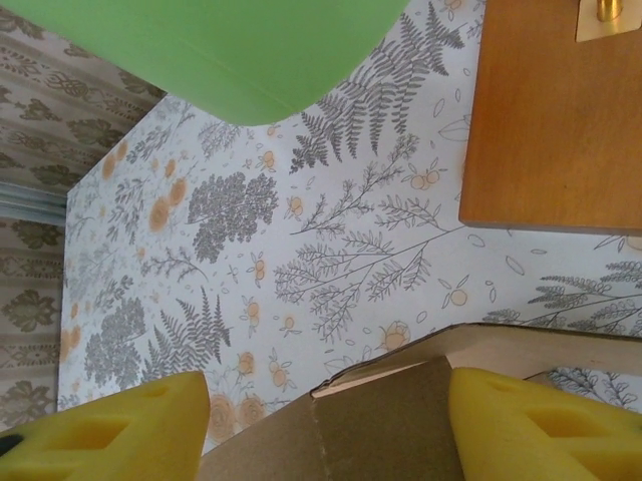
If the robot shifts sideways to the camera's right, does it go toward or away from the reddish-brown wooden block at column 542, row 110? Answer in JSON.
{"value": "toward"}

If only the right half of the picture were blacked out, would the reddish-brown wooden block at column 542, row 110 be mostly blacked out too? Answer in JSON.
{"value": "yes"}

